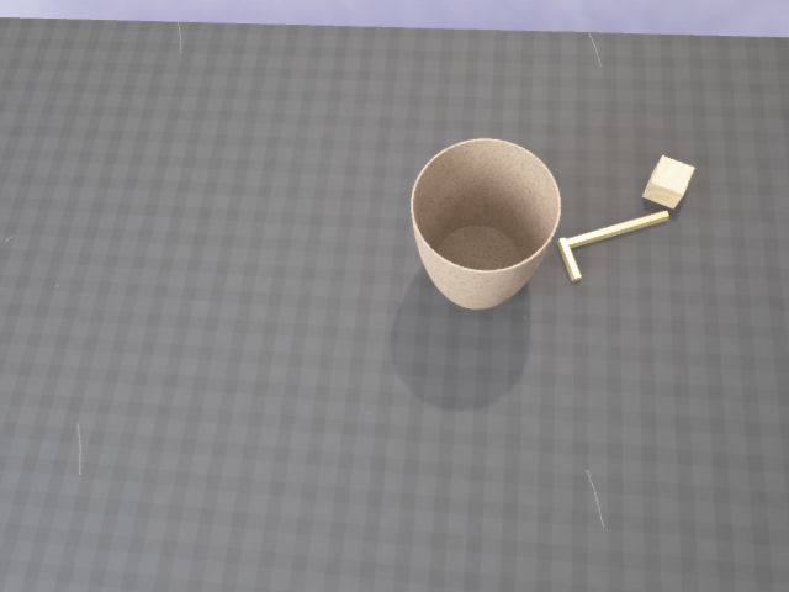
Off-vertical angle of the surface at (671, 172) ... 90°
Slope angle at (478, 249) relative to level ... 0°
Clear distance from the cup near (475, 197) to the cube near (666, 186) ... 96 millimetres
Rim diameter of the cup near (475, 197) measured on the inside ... 85 millimetres
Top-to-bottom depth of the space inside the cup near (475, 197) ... 98 millimetres
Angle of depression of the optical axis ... 70°
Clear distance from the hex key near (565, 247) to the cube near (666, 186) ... 6 millimetres
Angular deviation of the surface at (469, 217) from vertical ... 12°
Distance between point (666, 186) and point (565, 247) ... 82 millimetres
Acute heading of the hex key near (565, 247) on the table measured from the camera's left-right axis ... 16°
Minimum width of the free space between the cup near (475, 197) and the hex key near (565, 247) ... 27 millimetres
